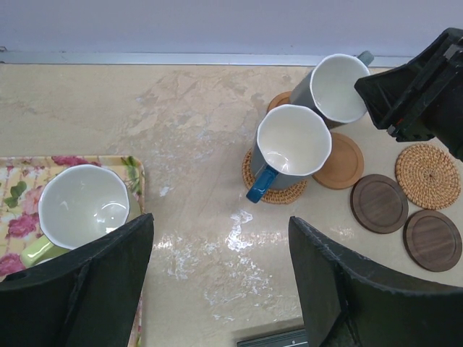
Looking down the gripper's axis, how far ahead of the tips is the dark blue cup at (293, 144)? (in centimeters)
Approx. 18.7 cm.
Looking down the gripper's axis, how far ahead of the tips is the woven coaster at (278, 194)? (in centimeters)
Approx. 17.0 cm.
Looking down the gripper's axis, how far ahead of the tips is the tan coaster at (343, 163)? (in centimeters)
Approx. 21.9 cm.
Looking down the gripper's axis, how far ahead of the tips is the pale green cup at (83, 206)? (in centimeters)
Approx. 10.0 cm.
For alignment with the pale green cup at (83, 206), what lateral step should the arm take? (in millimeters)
159 mm left or so.
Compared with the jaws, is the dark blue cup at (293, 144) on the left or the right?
Right, I think.
